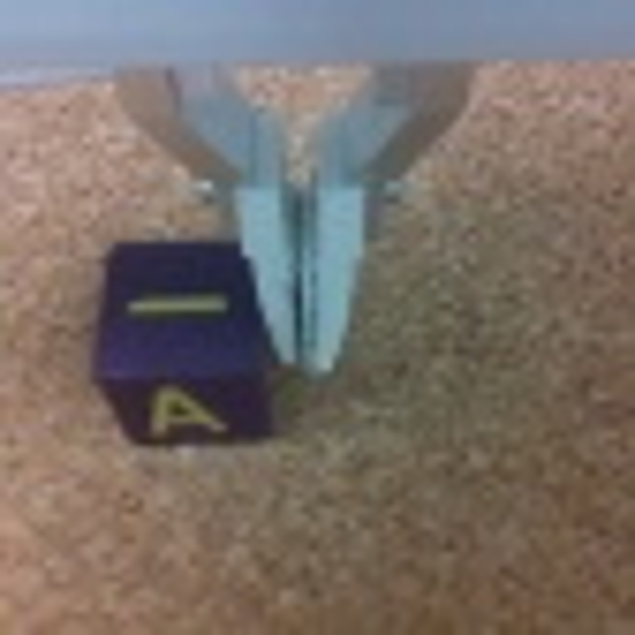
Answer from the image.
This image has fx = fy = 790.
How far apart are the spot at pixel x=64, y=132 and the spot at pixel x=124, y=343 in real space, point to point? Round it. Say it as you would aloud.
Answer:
Four inches.
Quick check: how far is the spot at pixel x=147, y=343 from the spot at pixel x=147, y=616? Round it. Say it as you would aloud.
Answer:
Two inches.
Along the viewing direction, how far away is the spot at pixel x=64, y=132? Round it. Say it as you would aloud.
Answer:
Ten inches.
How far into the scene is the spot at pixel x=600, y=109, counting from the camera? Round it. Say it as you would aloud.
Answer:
Ten inches.
